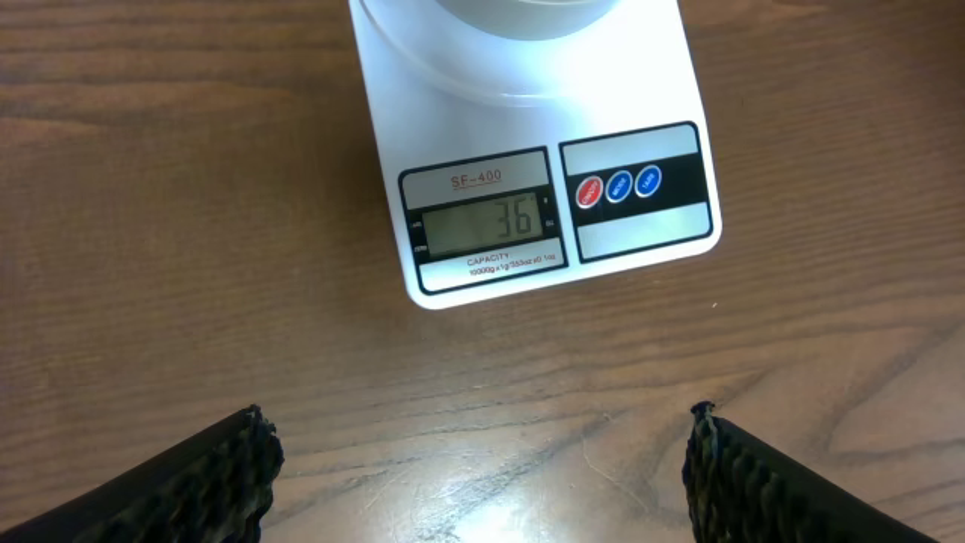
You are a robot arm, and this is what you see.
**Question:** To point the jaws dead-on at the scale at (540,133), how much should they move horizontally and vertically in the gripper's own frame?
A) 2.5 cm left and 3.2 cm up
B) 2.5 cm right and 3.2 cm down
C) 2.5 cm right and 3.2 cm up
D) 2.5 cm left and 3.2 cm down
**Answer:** C

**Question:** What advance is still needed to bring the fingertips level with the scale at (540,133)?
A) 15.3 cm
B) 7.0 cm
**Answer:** A

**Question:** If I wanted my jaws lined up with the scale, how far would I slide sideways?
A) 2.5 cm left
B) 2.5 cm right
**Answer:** B

